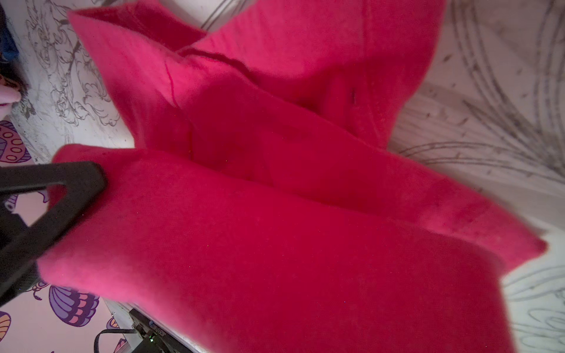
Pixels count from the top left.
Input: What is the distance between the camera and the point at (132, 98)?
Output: 127mm
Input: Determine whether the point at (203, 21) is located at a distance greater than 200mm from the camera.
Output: no
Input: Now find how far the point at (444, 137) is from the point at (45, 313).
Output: 803mm
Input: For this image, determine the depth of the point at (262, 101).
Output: 92mm
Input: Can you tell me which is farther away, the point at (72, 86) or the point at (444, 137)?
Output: the point at (72, 86)
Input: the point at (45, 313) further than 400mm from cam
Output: yes
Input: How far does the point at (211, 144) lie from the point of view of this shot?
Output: 117mm
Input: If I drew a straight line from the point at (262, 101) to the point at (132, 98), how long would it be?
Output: 94mm
